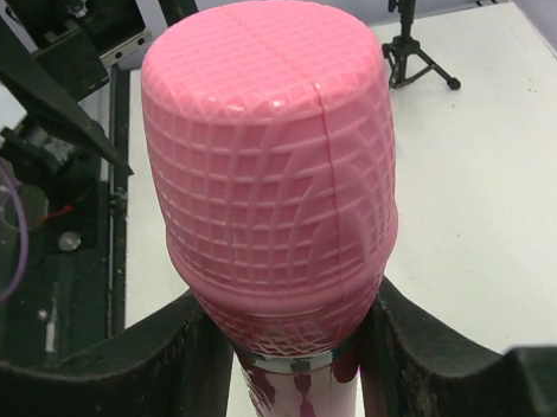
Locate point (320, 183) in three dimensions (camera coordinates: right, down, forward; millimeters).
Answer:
(6, -4, 65)

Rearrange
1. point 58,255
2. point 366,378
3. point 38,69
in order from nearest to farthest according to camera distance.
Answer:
1. point 366,378
2. point 38,69
3. point 58,255

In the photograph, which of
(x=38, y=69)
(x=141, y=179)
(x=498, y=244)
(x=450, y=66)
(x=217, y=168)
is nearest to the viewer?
(x=217, y=168)

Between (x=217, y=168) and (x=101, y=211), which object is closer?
(x=217, y=168)

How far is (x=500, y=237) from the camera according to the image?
571 millimetres

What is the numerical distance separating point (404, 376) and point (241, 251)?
0.031 meters

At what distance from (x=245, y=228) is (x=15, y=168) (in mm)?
619

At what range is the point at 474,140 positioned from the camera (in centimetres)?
65.8

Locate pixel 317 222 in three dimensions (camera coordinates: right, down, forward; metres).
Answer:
(0.006, 0.002, 0.070)

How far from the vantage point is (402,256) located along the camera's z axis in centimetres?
57.6

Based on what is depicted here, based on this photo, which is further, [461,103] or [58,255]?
[461,103]

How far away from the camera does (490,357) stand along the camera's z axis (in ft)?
0.227

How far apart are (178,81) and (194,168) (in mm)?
12

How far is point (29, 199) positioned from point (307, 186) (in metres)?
0.730

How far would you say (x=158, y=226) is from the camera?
64.8 centimetres

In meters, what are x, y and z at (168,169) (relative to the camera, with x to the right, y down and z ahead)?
(-0.016, -0.006, 0.070)

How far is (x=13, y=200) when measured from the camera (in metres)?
0.701

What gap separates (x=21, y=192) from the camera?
709mm

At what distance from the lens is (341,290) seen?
79 mm

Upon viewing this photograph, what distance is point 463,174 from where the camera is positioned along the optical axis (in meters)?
0.629

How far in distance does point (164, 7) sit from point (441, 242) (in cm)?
42.2

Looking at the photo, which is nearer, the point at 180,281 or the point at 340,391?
the point at 340,391
